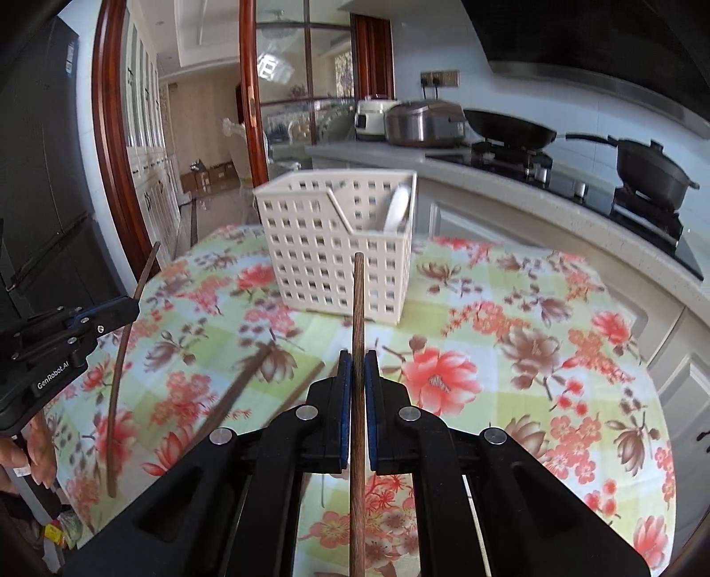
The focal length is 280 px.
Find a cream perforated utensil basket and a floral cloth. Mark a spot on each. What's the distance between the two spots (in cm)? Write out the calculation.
Cream perforated utensil basket: pixel (319, 217), depth ≈ 24.1 cm
Floral cloth: pixel (516, 339), depth ≈ 26.5 cm
Difference across the image ≈ 24.3 cm
Depth difference = 26.5 − 24.1 = 2.4 cm
Straight-line distance = √(difference across the image² + depth difference²) = √(24.3² + 2.4²) = 24.4 cm
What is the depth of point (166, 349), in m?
0.274
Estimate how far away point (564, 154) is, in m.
0.710
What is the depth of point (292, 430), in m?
0.066
